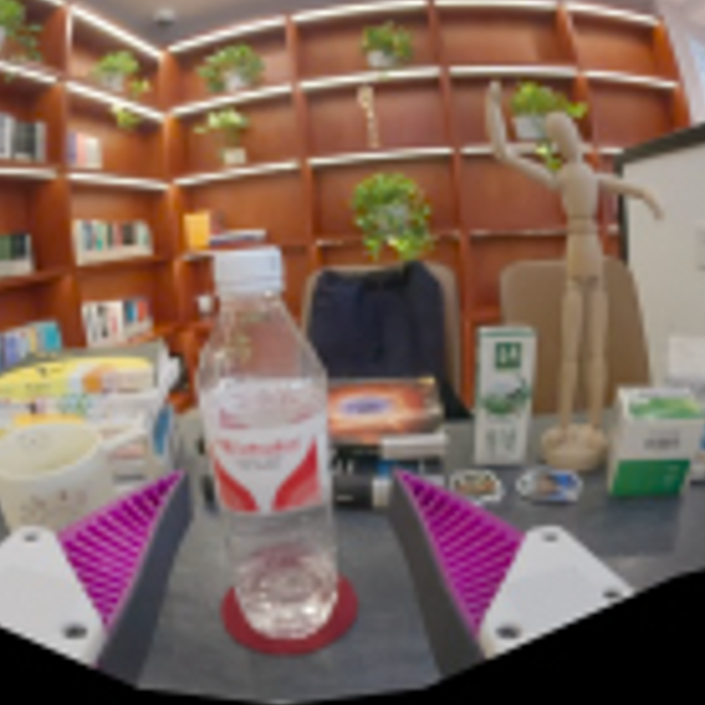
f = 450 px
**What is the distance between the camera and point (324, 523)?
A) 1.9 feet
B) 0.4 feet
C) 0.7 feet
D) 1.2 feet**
C) 0.7 feet

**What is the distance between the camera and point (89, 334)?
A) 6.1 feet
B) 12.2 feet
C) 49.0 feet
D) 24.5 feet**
A) 6.1 feet

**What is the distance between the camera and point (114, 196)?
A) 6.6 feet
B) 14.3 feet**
A) 6.6 feet

